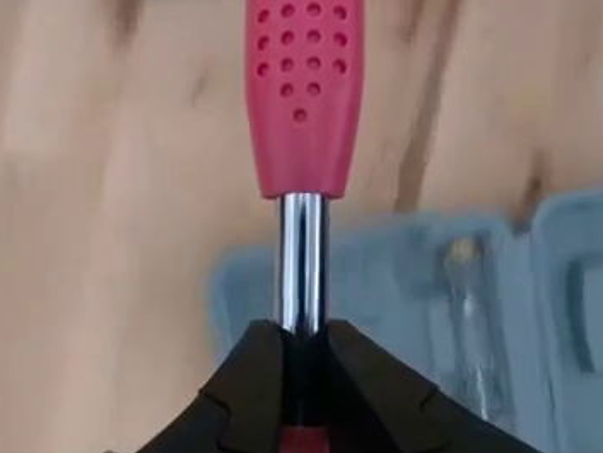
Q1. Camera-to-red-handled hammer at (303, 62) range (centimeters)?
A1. around 10.2 centimetres

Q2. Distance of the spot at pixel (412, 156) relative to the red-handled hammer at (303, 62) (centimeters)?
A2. around 15.5 centimetres

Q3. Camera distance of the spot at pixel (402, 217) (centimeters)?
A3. around 24.6 centimetres

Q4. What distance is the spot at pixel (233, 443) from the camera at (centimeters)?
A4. around 5.9 centimetres

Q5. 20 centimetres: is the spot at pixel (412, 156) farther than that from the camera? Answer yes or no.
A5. yes

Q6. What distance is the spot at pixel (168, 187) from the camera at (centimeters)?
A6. around 23.0 centimetres

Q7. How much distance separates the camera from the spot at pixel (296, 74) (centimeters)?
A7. around 10.2 centimetres

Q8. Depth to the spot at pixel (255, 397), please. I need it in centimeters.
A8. around 7.2 centimetres

